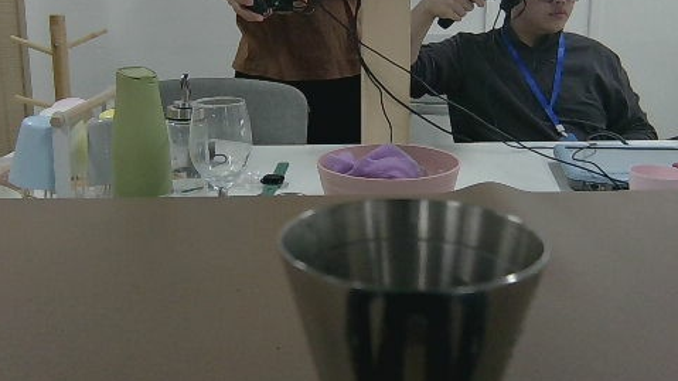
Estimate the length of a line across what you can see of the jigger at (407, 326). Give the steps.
Actual size: about 5.7 cm
Edge pixels: (305, 326), (518, 326)
Apparent size = 518 - 305 = 213 px
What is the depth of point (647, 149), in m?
1.221
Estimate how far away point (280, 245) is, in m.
0.205
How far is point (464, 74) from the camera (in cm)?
173.1
